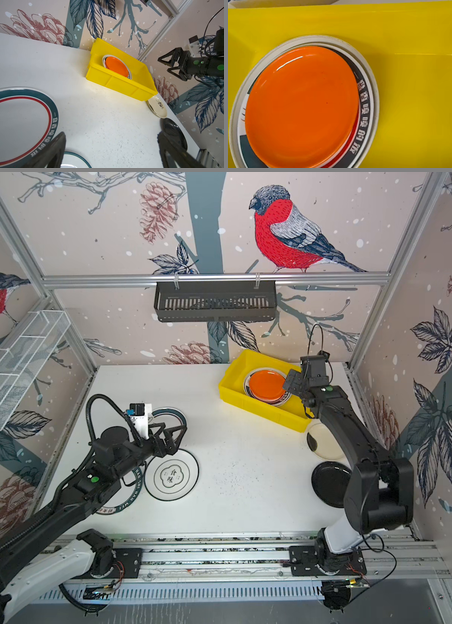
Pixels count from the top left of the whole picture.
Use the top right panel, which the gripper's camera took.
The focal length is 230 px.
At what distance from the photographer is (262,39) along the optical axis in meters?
0.382

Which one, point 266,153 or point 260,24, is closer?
point 266,153

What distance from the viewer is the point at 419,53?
12.41 inches

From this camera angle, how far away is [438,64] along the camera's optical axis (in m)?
0.304

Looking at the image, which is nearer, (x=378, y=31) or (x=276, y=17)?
(x=378, y=31)

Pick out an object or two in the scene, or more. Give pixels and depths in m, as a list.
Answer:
- orange plate (303,106): 0.325 m

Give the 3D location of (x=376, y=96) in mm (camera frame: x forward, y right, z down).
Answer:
(282, 46, 14)

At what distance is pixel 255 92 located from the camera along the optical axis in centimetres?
33.9

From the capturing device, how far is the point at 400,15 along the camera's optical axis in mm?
256

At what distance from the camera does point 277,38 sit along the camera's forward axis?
0.371 metres

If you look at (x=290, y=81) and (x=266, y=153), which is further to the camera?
(x=290, y=81)

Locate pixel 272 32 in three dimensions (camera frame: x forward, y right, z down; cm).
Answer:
(35.4, -9.2, -7.1)

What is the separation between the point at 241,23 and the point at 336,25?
0.139 meters

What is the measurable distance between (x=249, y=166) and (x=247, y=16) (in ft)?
0.591

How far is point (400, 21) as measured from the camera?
0.867ft

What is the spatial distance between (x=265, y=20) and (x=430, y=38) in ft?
0.721

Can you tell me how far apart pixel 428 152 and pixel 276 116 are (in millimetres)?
201

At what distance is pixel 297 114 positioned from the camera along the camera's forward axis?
0.324 m
